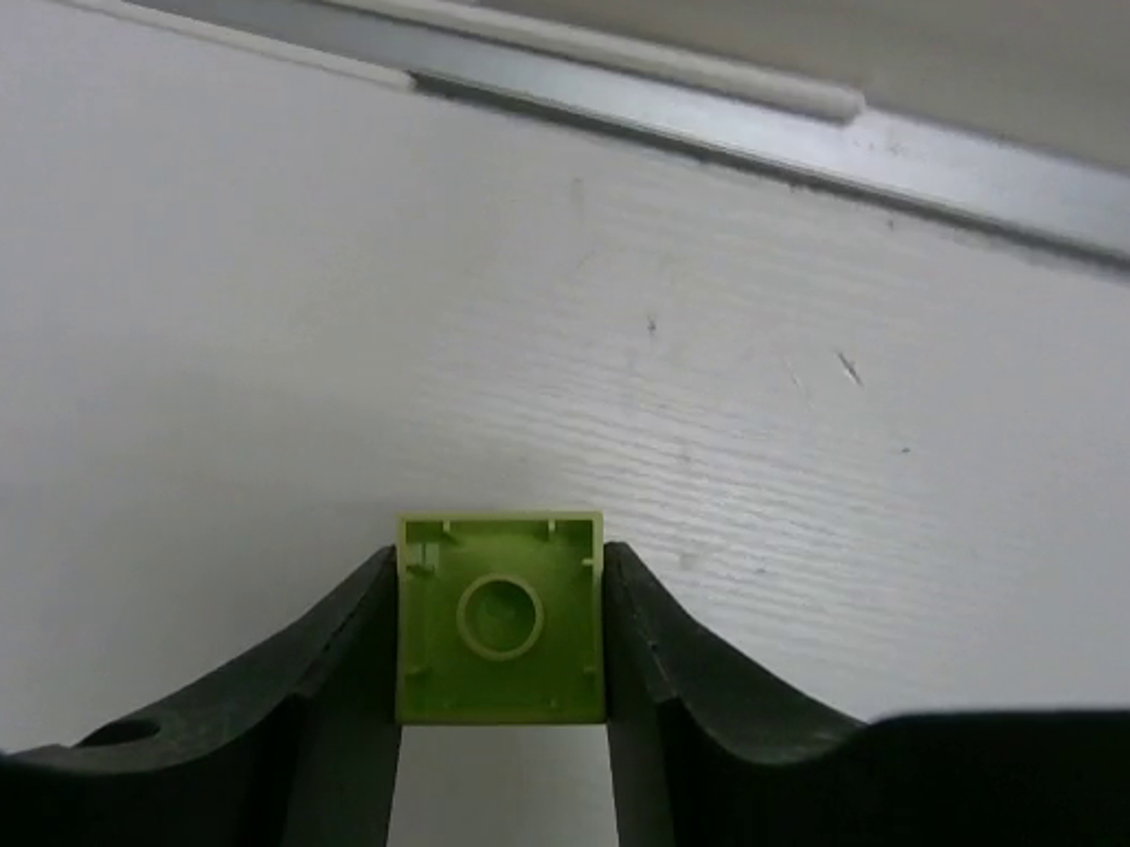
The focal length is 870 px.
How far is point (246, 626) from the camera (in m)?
0.188
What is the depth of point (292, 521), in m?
0.190
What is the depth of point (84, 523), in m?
0.189
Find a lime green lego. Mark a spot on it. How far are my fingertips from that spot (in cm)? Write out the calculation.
Where the fingertips would meet: pixel (507, 566), depth ~ 14.9 cm
Lime green lego: pixel (501, 589), depth ~ 13.6 cm
Forward = object depth - fingertip depth = 13.6 - 14.9 = -1.3 cm
Right of the fingertips ~ 0.0 cm
Down from the fingertips ~ 0.2 cm
Distance = sqrt(forward**2 + right**2 + down**2) = sqrt((-1.3)**2 + 0.0**2 + 0.2**2) = 1.3 cm
